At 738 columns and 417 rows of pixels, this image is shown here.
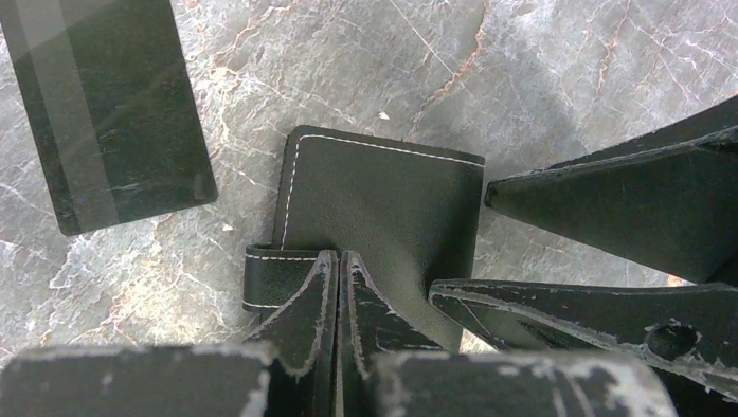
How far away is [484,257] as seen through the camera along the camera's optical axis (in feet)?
0.622

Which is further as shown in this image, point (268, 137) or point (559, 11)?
point (559, 11)

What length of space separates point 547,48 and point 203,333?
0.582ft

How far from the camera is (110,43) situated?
151 millimetres

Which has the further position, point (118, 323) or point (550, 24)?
point (550, 24)

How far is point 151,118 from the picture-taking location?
0.509 feet

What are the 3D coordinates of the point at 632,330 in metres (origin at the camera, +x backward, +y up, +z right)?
(-0.100, -0.026, 0.056)

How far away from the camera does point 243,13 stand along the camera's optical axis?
0.161 metres

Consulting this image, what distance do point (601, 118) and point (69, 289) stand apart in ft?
0.719

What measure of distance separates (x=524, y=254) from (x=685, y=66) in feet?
0.377

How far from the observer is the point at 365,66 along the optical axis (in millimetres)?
174

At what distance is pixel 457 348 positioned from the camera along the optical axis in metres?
0.178

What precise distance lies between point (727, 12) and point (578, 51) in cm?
8.1

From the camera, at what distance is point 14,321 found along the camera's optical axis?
14.7 centimetres

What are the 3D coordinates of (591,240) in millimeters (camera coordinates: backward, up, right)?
(-171, -12, 81)

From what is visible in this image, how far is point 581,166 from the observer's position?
0.151 m

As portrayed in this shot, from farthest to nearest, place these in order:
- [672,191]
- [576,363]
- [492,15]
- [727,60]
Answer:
[727,60], [492,15], [672,191], [576,363]

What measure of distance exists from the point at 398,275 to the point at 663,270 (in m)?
0.092

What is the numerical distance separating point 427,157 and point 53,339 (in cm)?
14.4

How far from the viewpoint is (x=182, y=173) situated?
158mm

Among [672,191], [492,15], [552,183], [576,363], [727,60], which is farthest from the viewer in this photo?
[727,60]

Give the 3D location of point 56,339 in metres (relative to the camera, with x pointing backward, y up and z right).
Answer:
(-0.151, -0.045, -0.107)
